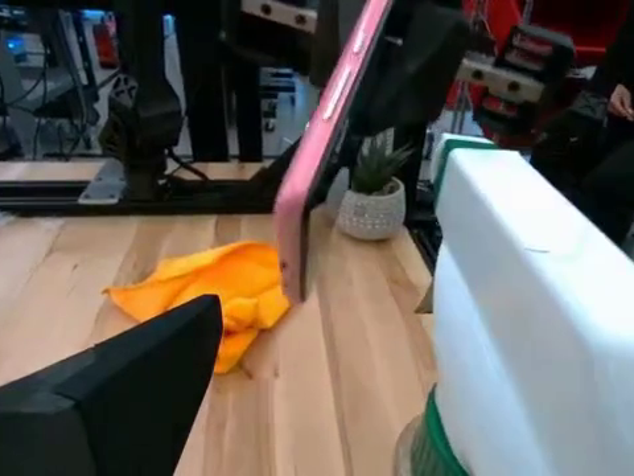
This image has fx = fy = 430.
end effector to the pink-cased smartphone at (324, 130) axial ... 0.9 in.
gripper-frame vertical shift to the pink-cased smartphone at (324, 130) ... 1.7 in up.
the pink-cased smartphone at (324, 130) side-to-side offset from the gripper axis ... 0.6 in to the left.
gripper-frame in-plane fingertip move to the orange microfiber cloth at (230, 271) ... 4.9 in to the left and 4.6 in down.
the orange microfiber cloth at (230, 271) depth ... 16.7 in.
